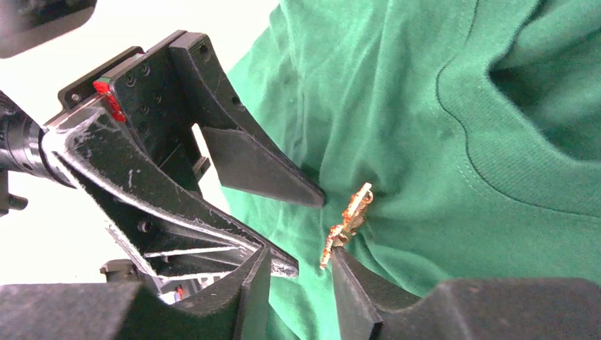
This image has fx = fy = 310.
sideways move to the tiny orange-red leaf-shaped brooch:
right 2.2 centimeters
gripper tip distance to the garment near (x=424, y=97):
8.8 centimeters
jaw tips to the tiny orange-red leaf-shaped brooch forward along the gripper's axis:
1.6 centimeters
